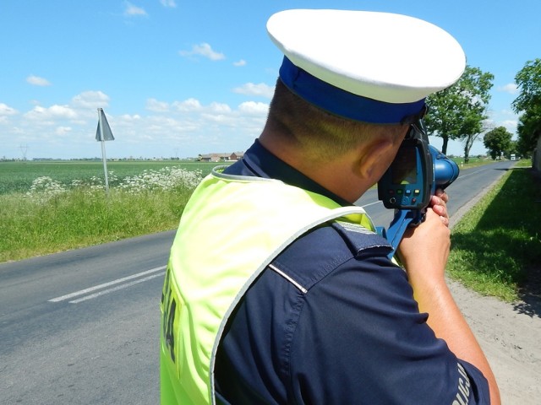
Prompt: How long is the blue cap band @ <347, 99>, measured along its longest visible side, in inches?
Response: 7.7

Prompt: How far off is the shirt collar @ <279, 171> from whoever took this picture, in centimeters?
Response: 88.5

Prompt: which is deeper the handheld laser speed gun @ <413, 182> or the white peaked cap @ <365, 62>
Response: handheld laser speed gun

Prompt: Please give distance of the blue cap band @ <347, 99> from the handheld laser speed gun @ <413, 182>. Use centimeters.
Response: 24.8

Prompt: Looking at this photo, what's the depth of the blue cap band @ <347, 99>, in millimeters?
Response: 828

